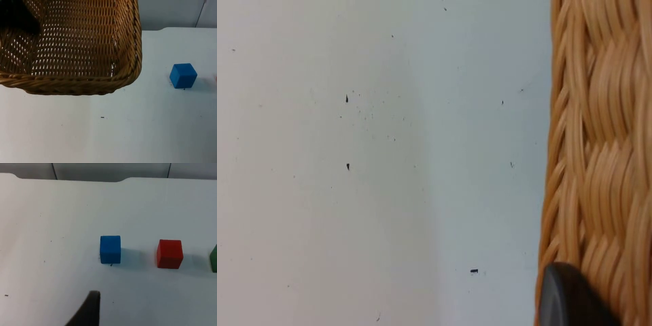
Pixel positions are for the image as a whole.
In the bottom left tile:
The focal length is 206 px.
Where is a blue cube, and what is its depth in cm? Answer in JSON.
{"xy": [110, 249], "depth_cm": 47.4}
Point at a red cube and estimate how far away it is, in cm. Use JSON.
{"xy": [169, 253], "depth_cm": 46.5}
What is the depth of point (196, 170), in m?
0.689
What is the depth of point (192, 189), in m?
0.651
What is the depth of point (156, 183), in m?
0.677
